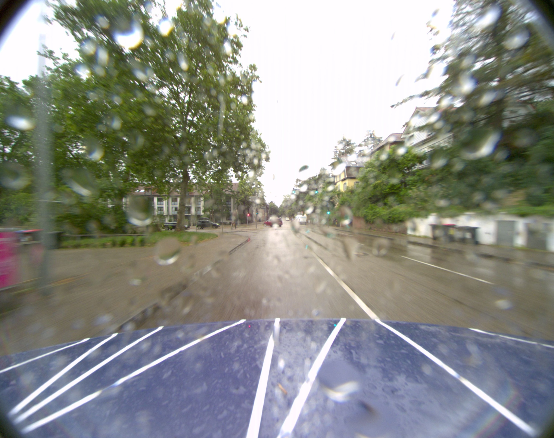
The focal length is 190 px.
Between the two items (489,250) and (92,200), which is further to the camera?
(92,200)

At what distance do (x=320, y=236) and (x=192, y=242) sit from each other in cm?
959

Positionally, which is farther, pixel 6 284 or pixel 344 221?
pixel 344 221

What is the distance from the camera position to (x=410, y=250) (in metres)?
15.2

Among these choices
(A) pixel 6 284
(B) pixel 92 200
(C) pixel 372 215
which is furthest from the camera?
(C) pixel 372 215

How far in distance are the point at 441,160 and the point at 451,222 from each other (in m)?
7.59

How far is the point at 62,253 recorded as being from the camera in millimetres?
9629

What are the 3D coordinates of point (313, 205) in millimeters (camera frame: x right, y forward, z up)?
(9296, 51768, 4120)

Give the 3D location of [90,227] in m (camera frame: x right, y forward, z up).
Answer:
(-13.59, 14.08, -0.49)

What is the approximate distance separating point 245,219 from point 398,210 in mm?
45272

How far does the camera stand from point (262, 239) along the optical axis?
15.5 metres

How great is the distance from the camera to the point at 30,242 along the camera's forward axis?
11.6 feet

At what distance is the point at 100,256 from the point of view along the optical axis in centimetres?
845

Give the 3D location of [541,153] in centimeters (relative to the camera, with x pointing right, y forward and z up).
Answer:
(1101, 813, 284)

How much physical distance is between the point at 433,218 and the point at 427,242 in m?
1.80

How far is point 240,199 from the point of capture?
2122 inches

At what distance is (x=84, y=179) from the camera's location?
2431cm

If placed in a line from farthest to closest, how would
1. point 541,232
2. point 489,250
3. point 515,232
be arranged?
point 489,250 > point 515,232 > point 541,232

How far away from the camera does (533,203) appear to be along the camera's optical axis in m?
8.48

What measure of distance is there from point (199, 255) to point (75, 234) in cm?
1090

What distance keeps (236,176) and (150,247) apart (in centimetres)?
927

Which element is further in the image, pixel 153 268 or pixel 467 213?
pixel 467 213

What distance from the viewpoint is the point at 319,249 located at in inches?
381
